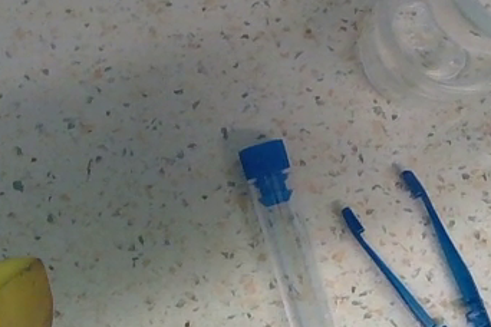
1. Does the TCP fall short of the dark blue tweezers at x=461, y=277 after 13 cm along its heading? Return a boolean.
false
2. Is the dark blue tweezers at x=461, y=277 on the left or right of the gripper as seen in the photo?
Relative to my fingers, the dark blue tweezers at x=461, y=277 are on my right.
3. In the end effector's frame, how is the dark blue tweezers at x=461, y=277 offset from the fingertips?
Using the gripper's own axes, the move from the fingertips to the dark blue tweezers at x=461, y=277 is 6.3 cm right, 6.7 cm down and 7.0 cm forward.
